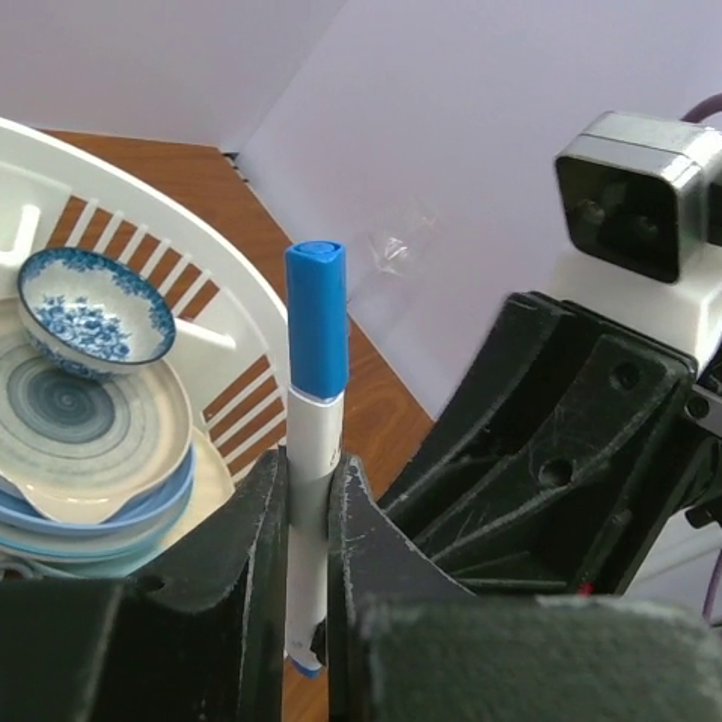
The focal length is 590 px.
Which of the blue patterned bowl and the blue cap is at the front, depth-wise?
blue cap
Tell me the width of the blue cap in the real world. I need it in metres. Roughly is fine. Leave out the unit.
0.01
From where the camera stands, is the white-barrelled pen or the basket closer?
white-barrelled pen
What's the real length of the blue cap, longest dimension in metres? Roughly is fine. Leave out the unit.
0.03
